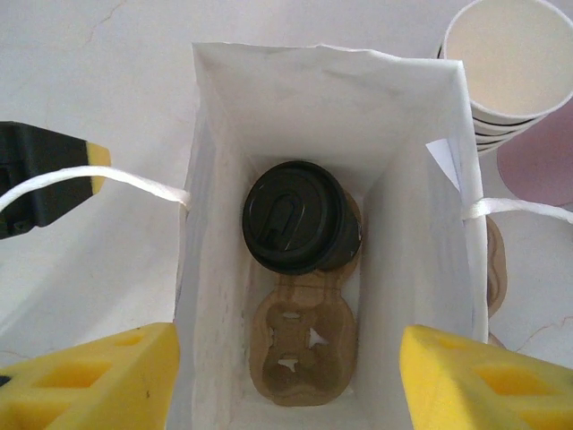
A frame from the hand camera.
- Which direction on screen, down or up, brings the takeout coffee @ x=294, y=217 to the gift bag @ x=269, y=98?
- up
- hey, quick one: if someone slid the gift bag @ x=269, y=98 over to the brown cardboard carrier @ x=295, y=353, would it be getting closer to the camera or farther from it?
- farther
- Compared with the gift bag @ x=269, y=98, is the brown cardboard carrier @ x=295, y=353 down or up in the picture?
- down
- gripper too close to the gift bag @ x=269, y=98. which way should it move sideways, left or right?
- right
